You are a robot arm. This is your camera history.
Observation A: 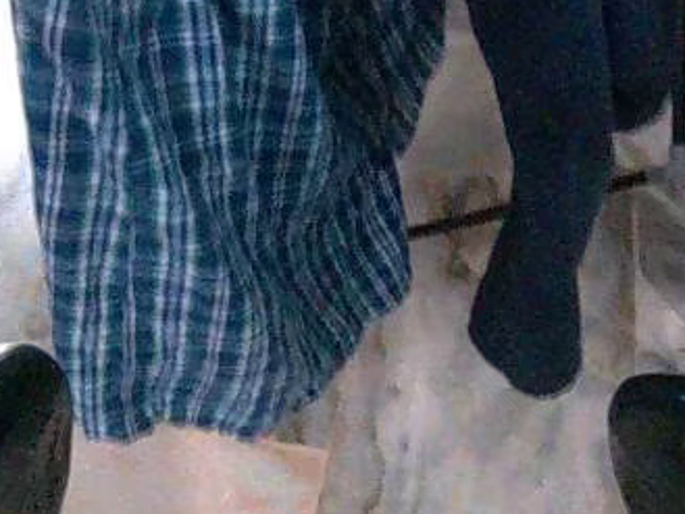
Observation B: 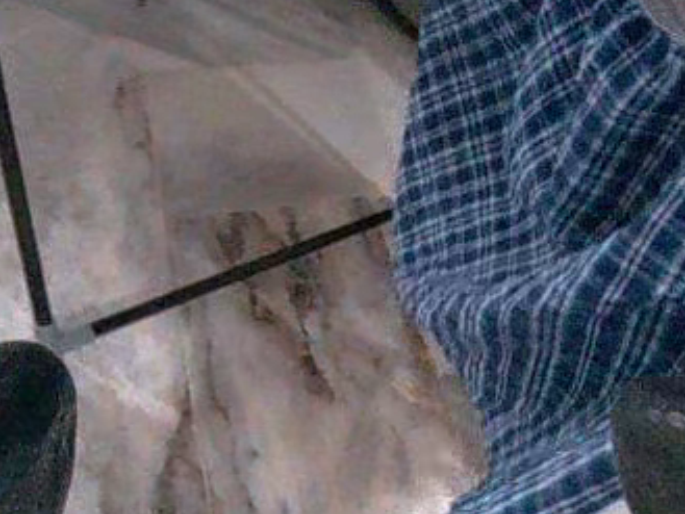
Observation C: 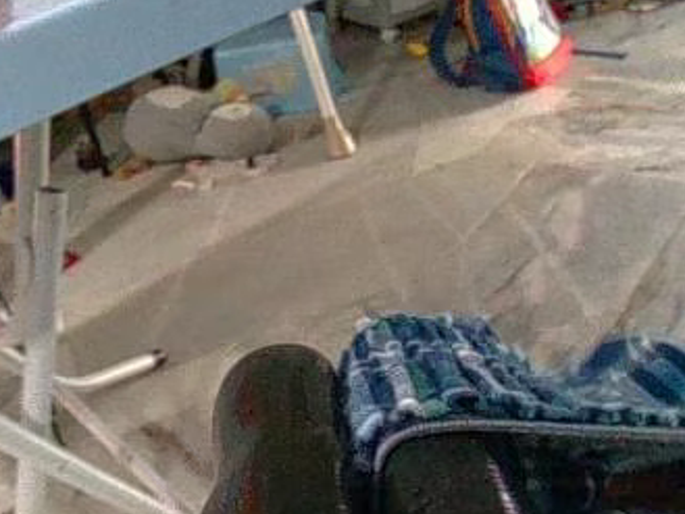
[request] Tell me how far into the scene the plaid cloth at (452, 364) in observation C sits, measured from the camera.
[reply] 8.5 cm
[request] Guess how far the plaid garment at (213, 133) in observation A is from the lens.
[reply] 32.0 cm
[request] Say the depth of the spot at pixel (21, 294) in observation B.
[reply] 91.5 cm
